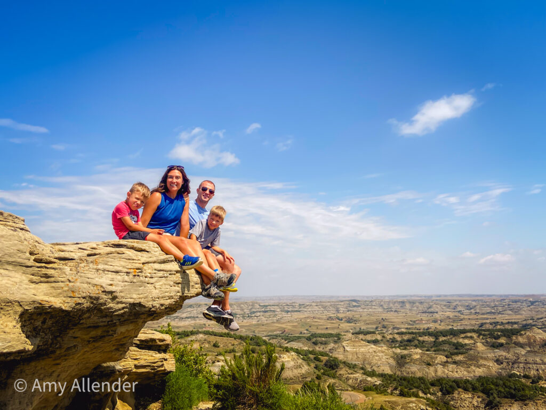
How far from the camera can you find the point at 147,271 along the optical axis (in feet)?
20.5

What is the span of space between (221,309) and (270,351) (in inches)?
475

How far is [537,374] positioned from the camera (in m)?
49.7

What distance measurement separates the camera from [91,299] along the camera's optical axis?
5.46 metres

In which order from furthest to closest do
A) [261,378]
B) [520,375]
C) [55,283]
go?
1. [520,375]
2. [261,378]
3. [55,283]

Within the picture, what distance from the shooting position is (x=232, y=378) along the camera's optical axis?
57.8 ft

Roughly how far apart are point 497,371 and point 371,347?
20.7 meters

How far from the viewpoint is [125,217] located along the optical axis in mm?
6543

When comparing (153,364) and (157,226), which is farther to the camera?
(153,364)

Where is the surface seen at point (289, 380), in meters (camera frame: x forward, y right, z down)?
(40.09, 2.07, 22.30)

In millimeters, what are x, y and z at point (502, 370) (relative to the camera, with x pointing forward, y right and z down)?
(52344, 38062, 27427)

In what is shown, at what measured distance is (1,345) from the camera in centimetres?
434

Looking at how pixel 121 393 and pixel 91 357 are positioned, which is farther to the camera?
pixel 121 393

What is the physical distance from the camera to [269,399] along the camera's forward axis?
53.7ft

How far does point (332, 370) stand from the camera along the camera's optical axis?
4731 centimetres

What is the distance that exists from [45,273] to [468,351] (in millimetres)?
74670

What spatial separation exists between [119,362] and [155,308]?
5942mm

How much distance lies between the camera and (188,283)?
702 cm

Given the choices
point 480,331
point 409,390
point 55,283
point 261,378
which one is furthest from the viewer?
point 480,331

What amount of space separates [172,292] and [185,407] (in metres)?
10.6

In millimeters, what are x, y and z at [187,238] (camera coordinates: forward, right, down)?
(7156, -1932, 769)

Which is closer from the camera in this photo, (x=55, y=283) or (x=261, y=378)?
(x=55, y=283)

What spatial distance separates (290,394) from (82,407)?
11892 millimetres
